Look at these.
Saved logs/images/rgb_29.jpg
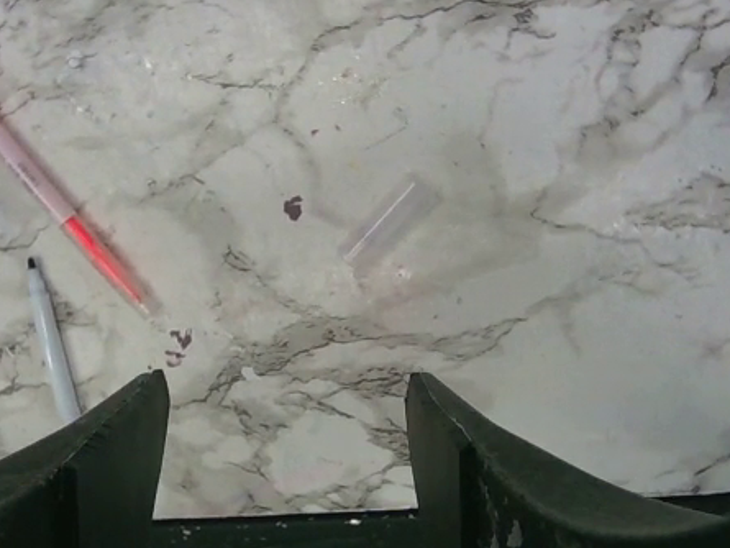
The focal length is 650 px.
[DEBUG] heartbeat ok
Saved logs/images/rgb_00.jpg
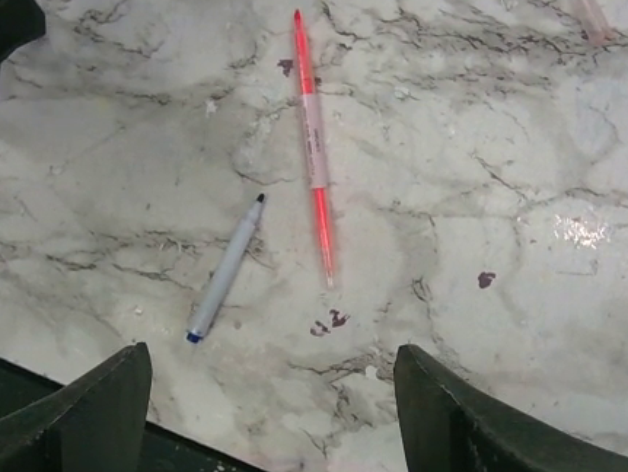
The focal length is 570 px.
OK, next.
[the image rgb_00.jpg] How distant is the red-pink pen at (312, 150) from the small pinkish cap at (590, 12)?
15.3 centimeters
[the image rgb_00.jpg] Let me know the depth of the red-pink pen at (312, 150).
30.3 centimeters
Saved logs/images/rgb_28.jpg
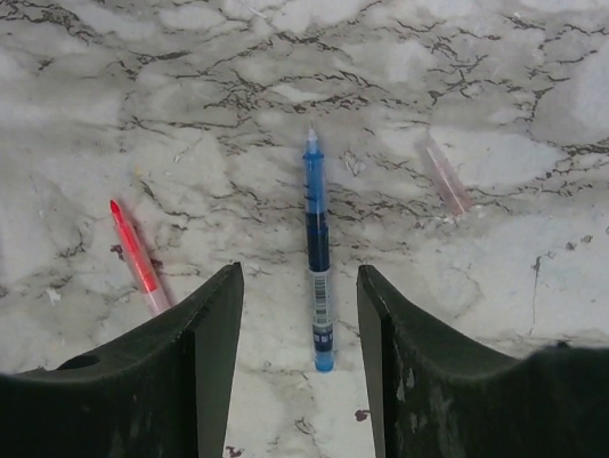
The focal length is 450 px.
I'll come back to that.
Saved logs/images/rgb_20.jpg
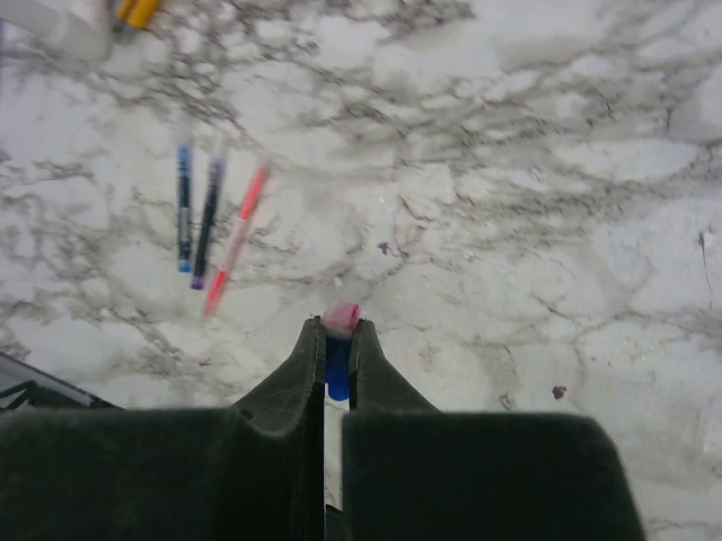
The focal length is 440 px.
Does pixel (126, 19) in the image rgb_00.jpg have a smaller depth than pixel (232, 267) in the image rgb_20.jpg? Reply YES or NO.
YES
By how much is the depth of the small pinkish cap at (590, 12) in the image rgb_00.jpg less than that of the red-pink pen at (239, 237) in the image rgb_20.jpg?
8.2 centimeters
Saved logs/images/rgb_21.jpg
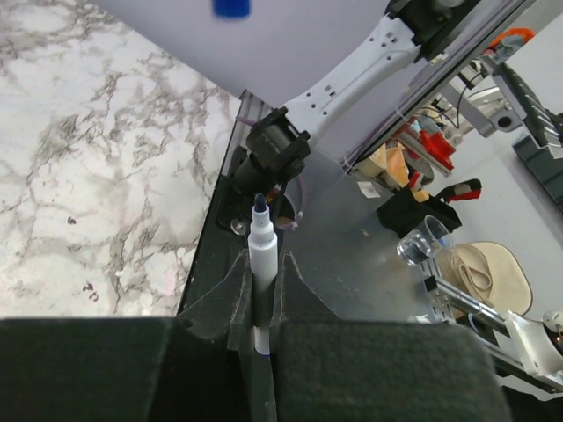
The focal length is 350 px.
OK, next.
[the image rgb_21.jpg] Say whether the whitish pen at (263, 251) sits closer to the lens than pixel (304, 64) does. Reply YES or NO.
YES
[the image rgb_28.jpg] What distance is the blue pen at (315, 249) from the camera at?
19.7 centimeters
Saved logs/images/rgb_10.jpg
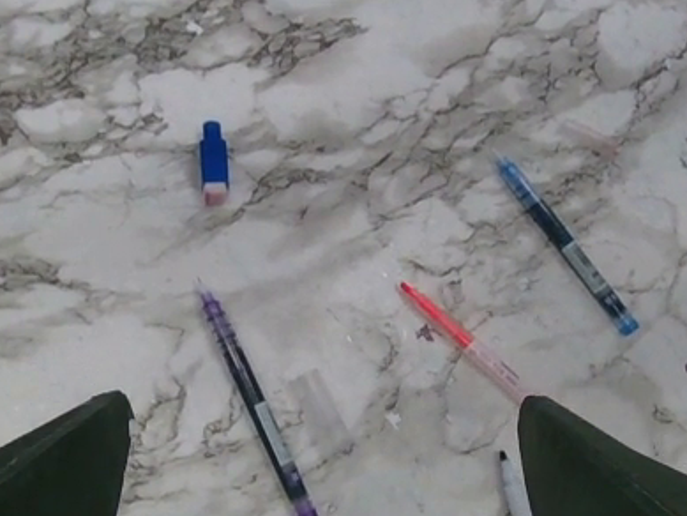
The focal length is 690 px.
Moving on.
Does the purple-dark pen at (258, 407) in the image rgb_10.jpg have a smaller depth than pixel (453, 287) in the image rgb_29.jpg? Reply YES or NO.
NO
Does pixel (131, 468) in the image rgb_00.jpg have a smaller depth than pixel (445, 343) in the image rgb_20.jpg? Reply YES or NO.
YES
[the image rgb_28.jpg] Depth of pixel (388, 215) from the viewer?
19.8 centimeters
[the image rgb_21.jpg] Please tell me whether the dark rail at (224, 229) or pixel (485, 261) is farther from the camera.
pixel (485, 261)
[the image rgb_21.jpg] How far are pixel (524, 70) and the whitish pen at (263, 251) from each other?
333.5 centimeters
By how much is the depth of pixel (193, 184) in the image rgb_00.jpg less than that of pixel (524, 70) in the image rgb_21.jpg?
232.0 centimeters
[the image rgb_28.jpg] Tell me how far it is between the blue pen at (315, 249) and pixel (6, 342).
17.4 centimeters
